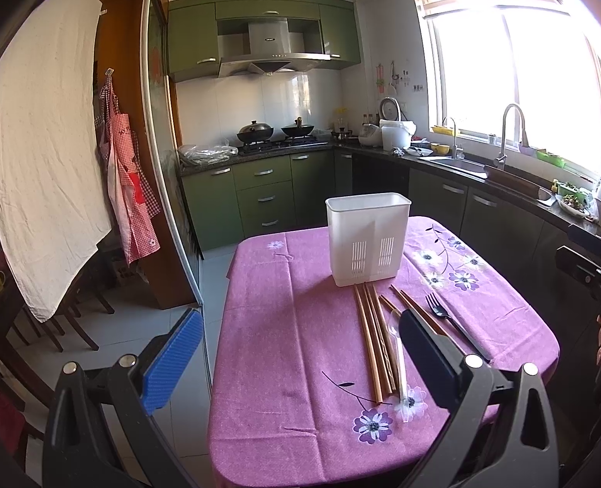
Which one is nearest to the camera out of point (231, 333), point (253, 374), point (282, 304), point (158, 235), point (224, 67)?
point (253, 374)

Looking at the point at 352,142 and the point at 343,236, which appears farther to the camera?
the point at 352,142

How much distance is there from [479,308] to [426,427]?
25.4cm

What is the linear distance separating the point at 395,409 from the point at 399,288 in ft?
0.799

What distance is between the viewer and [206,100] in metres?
1.824

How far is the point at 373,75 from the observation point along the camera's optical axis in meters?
1.791

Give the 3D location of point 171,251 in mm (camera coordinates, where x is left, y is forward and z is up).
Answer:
(744, 1227, -45)

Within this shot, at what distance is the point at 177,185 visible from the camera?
5.149 feet

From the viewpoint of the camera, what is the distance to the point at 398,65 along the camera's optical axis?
58.34 inches

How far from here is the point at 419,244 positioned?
1.809 feet

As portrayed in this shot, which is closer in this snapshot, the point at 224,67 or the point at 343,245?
the point at 343,245

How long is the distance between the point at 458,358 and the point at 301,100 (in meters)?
2.595

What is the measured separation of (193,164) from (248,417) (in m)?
1.813

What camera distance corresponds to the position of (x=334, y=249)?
40.9cm

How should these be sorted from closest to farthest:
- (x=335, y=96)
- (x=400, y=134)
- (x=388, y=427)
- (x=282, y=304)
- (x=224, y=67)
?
1. (x=388, y=427)
2. (x=282, y=304)
3. (x=400, y=134)
4. (x=224, y=67)
5. (x=335, y=96)

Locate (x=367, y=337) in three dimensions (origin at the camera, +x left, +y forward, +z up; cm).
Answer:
(-10.2, 33.2, -14.2)

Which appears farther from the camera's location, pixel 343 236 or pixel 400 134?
pixel 400 134

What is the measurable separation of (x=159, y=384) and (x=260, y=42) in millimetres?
2305

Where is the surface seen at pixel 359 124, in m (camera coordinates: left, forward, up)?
(-0.592, 2.129, 1.199)

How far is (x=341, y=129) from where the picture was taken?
2.140 m

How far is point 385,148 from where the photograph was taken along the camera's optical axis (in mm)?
1496

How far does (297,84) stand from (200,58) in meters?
1.077

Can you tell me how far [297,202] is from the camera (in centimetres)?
205.1
